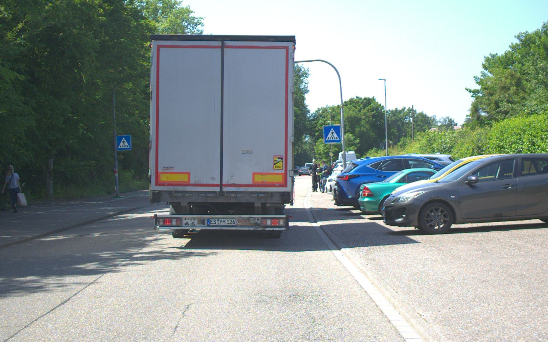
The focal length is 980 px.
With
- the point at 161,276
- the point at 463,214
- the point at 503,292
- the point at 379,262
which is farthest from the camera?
the point at 463,214

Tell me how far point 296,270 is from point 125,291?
9.94 ft

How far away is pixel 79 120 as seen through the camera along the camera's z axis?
166ft

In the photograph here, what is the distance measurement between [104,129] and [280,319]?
4713 centimetres

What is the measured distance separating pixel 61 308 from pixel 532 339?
210 inches

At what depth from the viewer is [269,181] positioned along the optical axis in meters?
16.9

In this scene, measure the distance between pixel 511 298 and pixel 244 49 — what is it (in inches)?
312

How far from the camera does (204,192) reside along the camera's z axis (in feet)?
55.3

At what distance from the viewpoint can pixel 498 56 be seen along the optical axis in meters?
65.7

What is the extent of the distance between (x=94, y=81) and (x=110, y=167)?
16829 millimetres

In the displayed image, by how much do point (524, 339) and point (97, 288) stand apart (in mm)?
6356

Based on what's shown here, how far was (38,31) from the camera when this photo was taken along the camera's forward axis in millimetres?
37108

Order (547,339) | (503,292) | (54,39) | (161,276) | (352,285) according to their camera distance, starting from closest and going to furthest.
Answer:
(547,339), (503,292), (352,285), (161,276), (54,39)

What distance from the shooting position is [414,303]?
411 inches

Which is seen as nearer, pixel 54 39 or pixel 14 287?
pixel 14 287

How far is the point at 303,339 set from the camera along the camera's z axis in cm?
864

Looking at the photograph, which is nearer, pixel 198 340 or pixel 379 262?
pixel 198 340

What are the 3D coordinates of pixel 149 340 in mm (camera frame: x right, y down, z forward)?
(-1086, 1523, 8648)

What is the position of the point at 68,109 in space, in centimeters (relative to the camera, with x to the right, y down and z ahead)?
(-851, -240, 4080)

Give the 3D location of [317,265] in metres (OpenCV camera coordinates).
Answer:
(0.70, 1.52, 15.23)

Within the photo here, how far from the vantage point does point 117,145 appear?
60.6 m

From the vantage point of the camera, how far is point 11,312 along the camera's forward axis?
35.4 feet

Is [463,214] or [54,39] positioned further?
[54,39]
